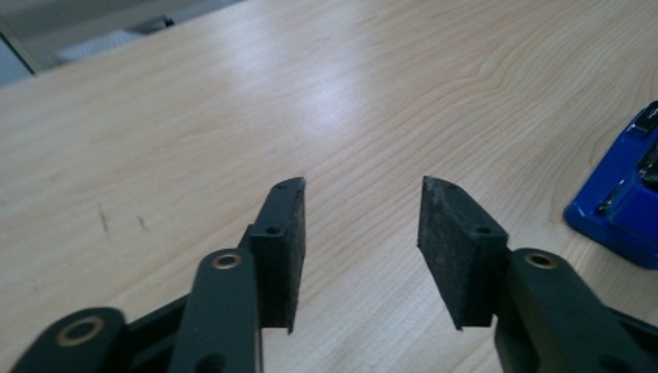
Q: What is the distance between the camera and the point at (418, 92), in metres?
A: ~0.285 m
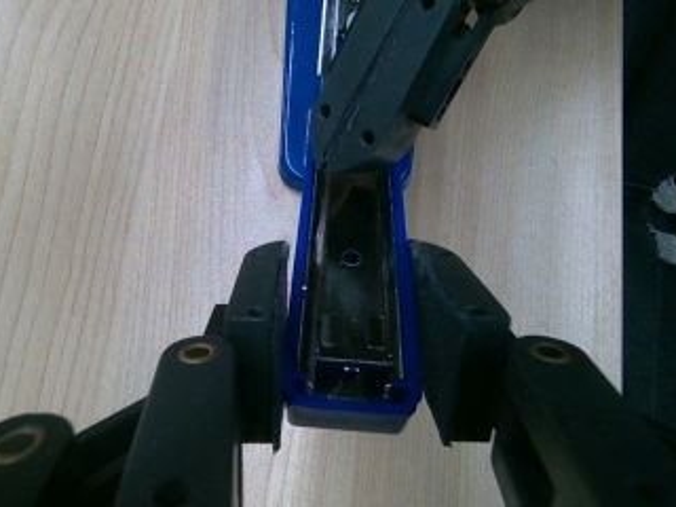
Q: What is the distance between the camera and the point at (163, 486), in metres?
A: ~0.047 m
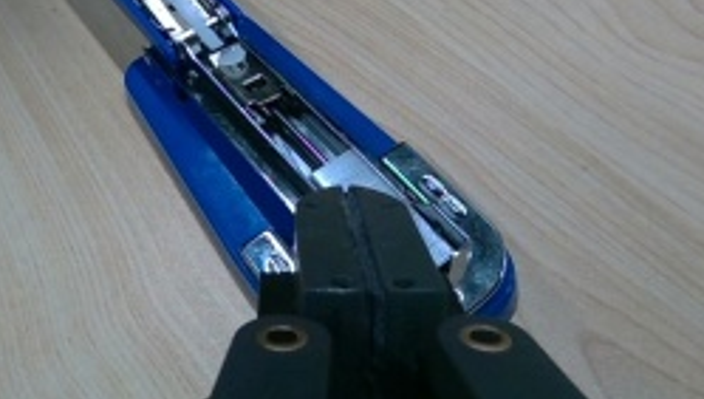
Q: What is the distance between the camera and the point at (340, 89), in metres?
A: ~0.200 m
